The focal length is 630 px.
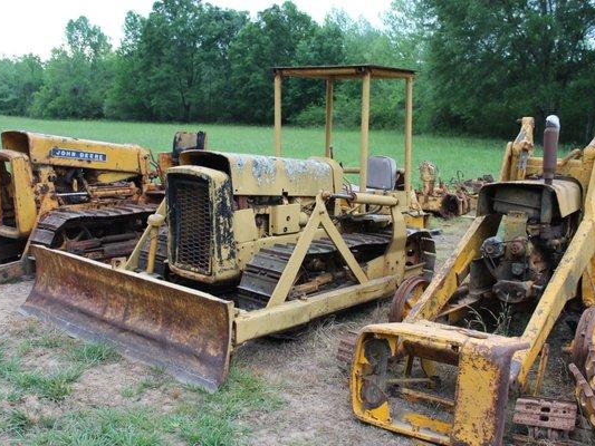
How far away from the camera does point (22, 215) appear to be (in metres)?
7.13

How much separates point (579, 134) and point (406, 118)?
29280 millimetres

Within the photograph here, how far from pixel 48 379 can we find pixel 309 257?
2364 mm

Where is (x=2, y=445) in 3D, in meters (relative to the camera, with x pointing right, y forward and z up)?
(-1.74, 3.69, -1.31)

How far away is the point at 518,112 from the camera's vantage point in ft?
105

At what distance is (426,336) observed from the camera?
3725 mm

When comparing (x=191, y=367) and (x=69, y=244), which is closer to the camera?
(x=191, y=367)

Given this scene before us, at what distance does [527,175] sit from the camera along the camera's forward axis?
5.54 meters

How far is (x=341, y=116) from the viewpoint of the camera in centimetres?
4132

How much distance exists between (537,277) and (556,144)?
39.7 inches

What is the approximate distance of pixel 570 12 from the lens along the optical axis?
95.4 feet

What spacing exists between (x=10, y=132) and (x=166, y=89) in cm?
5517

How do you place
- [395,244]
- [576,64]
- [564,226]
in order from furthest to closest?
1. [576,64]
2. [395,244]
3. [564,226]

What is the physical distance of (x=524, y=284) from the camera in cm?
455

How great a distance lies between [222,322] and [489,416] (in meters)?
1.96

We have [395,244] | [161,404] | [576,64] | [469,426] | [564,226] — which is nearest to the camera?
[469,426]

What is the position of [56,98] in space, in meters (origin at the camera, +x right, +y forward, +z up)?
(-27.56, 71.64, 14.23)

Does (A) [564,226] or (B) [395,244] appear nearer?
(A) [564,226]

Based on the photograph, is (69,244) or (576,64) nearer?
(69,244)

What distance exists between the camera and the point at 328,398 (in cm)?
441

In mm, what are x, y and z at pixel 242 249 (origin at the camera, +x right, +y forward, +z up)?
(-468, 5377, -224)

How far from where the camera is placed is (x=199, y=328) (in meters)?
4.72

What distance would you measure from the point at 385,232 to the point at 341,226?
481 millimetres
